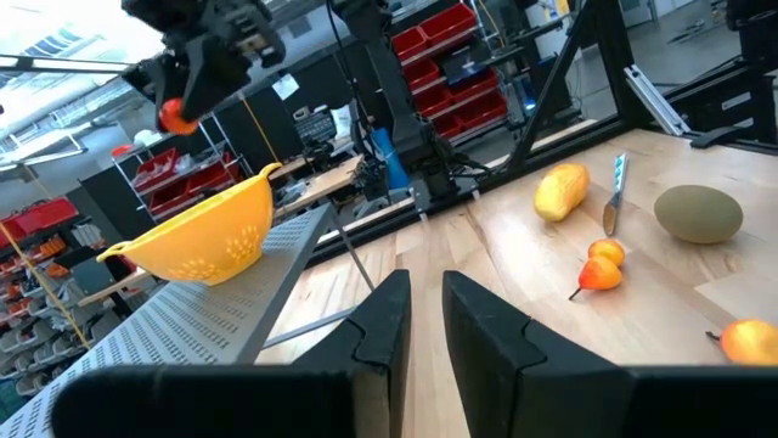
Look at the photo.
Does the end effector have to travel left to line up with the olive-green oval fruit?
no
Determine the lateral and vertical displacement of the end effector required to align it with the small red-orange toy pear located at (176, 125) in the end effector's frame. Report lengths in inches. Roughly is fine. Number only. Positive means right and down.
[-8, -1]
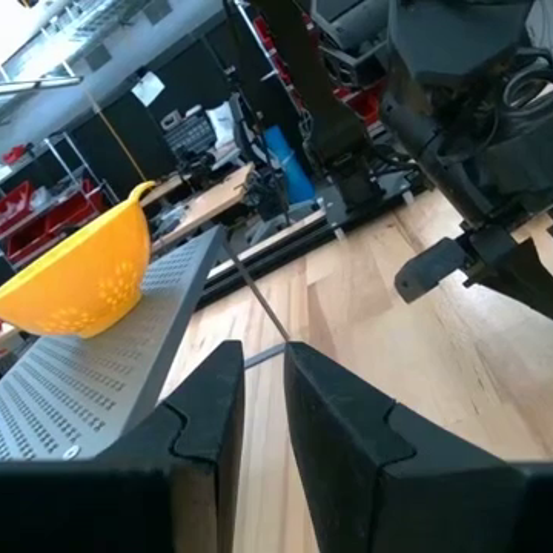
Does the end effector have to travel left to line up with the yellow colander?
yes
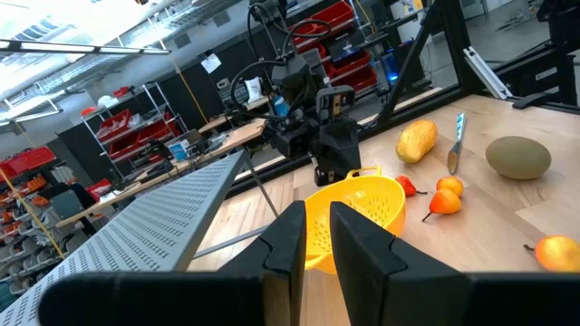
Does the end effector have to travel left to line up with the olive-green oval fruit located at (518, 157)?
no
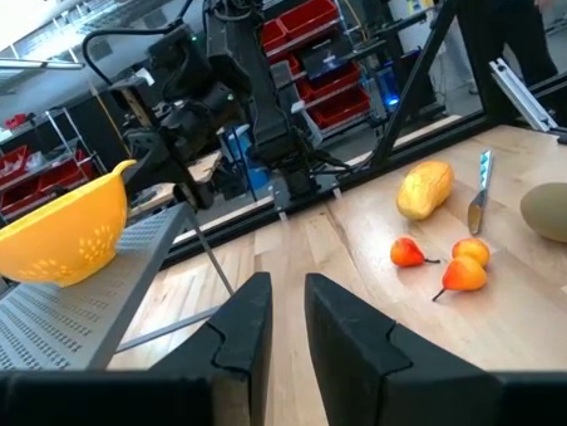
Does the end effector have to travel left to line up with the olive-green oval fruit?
no
